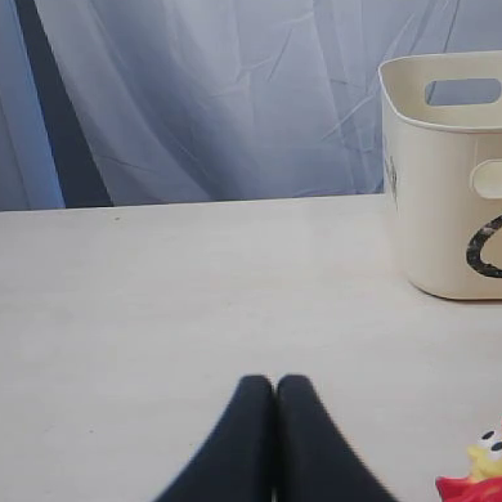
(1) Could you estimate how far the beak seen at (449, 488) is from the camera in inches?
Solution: 12.0
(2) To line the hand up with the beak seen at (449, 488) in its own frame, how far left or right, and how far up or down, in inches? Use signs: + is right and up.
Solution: (+3.3, -5.5)
